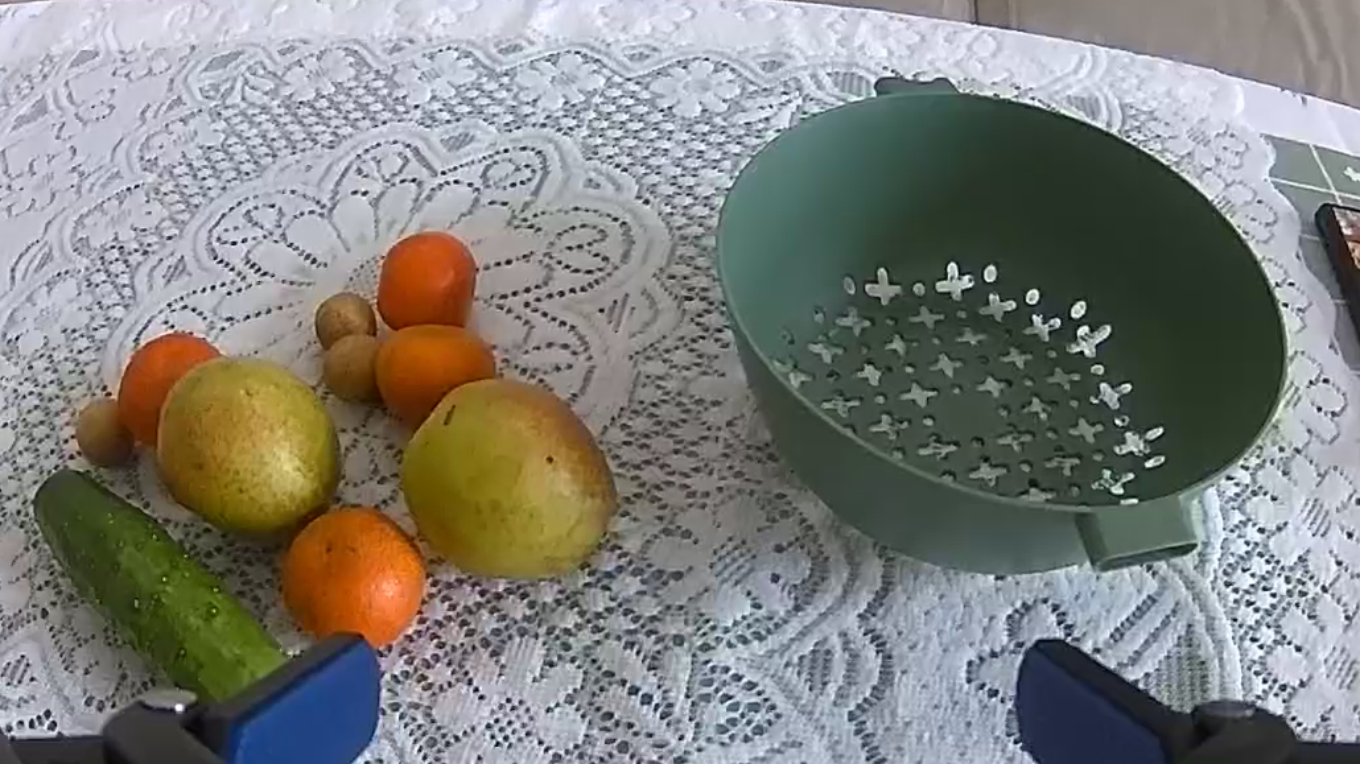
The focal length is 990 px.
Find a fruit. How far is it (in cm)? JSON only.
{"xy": [506, 482], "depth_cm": 29.2}
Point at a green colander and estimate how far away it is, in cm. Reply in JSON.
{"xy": [1005, 339], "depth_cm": 39.9}
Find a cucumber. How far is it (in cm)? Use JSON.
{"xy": [169, 607], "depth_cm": 27.6}
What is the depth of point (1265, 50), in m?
0.599
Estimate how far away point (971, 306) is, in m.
0.408
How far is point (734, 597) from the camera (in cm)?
32.3
